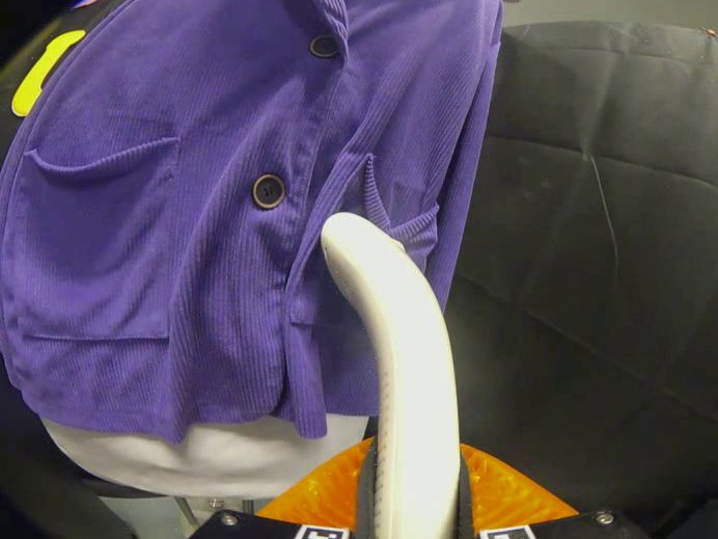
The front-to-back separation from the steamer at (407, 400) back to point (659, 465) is 17 cm.
